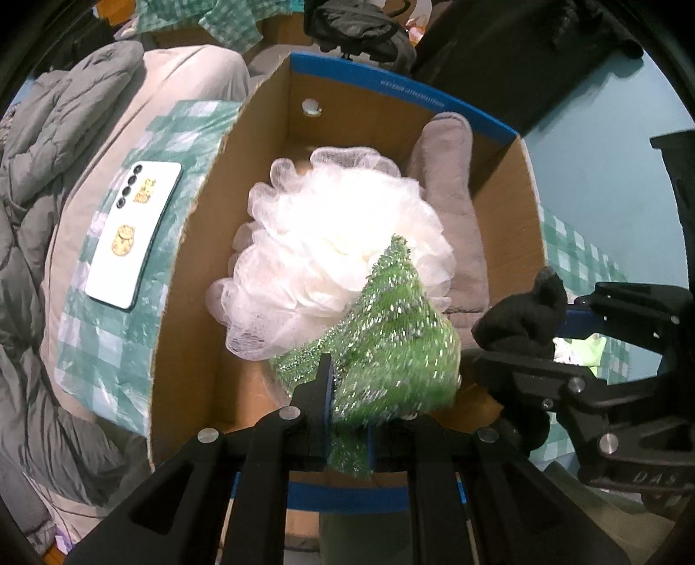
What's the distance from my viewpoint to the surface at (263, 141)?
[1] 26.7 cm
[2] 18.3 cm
2
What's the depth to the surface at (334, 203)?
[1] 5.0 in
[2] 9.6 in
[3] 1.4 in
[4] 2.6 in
1
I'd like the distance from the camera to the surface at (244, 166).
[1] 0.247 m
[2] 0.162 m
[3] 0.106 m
2
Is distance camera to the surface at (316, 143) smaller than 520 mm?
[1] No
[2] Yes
2
